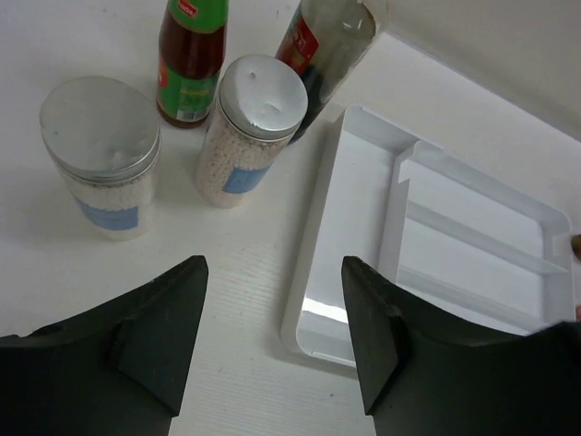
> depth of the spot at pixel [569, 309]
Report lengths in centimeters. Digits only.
44.8
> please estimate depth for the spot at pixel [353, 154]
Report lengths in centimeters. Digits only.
43.1
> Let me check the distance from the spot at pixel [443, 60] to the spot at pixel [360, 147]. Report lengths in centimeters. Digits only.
24.3
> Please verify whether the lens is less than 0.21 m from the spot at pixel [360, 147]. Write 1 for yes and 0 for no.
0
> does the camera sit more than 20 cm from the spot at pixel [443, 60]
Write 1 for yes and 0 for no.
1
